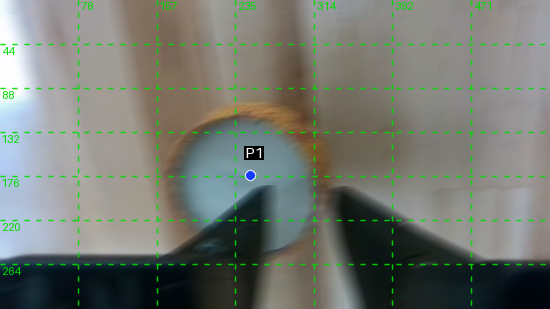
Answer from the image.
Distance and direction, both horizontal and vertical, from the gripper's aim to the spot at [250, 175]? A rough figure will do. left: 0.02 meters and up: 0.01 meters
